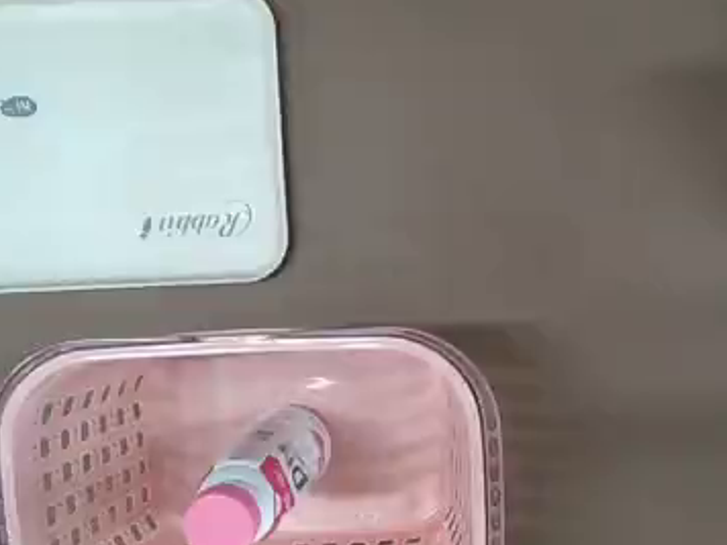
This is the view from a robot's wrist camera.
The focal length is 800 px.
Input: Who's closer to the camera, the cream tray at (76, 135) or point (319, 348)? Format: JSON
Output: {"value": "point (319, 348)"}
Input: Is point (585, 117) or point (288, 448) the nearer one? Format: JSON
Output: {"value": "point (288, 448)"}
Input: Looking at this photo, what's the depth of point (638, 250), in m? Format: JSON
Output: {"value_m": 0.60}
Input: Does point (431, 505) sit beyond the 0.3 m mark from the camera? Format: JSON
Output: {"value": true}
